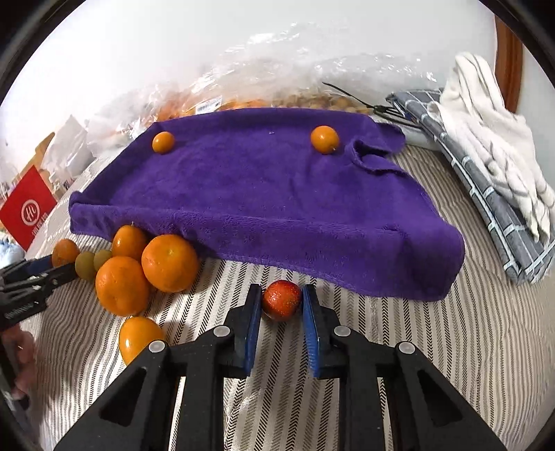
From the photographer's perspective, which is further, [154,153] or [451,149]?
[154,153]

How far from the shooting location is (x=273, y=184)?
0.190m

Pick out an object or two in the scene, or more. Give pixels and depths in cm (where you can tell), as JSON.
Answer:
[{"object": "white cloth", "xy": [492, 149]}, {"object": "purple fluffy towel", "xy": [260, 194], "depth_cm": 18.3}, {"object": "small reddish-orange fruit", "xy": [281, 300], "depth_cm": 10.7}]

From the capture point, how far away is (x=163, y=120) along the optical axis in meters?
0.311

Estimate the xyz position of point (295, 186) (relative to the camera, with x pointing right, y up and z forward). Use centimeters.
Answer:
(1.2, 4.4, 18.6)

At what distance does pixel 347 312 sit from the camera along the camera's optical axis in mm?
119

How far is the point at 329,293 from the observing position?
0.421 feet

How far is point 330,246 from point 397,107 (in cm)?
29.6

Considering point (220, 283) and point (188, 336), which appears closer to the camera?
point (188, 336)

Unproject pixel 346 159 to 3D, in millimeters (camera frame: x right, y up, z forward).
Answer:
(67, 78, 204)

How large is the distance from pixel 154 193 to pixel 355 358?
0.234 meters

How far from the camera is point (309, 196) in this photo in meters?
0.177

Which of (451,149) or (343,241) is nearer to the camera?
(343,241)

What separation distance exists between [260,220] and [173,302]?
8.4 cm

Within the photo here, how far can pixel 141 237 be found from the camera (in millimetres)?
141

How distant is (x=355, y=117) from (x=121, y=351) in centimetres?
31.5

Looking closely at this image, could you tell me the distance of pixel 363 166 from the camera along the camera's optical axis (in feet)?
0.512

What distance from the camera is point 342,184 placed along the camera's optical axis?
182mm
